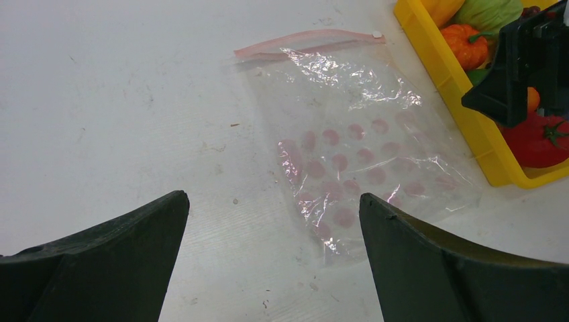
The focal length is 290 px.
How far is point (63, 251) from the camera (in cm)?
7.2
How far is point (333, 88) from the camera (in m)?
0.450
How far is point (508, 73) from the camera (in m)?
0.268
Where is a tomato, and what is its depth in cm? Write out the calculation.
Position in the image: (538, 139)
Edge pixels: (535, 113), (535, 168)
Apparent size = 168 - 113 = 55 px
Physical size ~ 7.5 cm
Depth = focal length * physical size / apparent size = 290 * 7.5 / 55 = 39.5 cm
